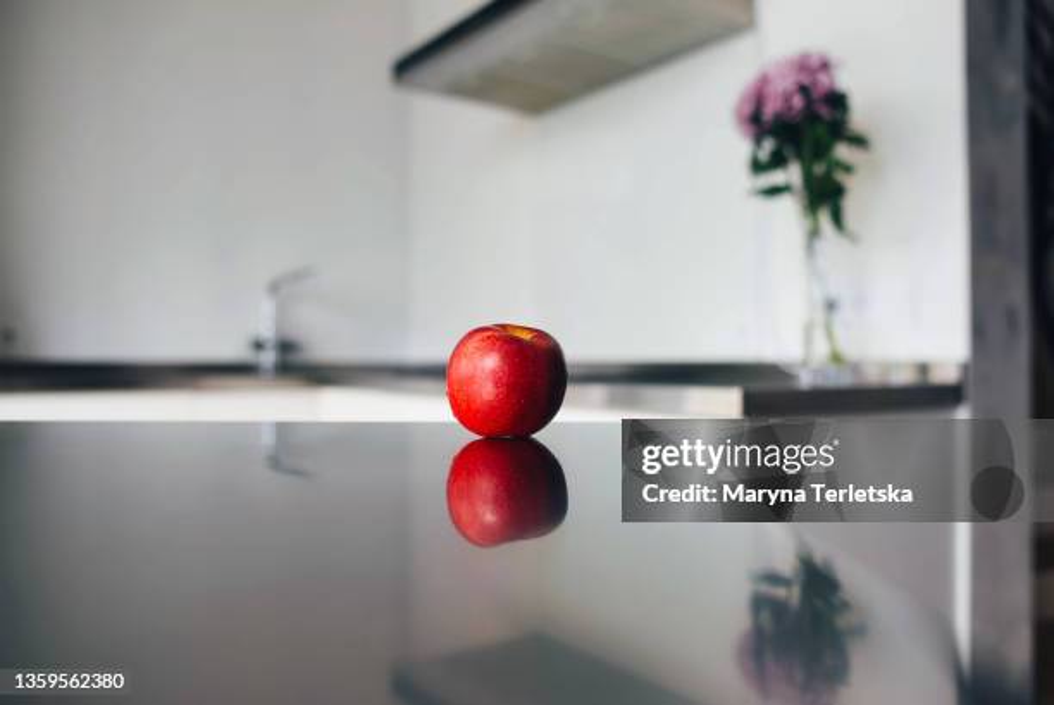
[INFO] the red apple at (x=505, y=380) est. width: 0.3 ft
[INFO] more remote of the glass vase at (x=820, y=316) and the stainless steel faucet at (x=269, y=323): the stainless steel faucet
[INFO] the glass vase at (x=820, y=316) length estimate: 0.7 ft
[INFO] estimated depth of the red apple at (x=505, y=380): 2.3 ft
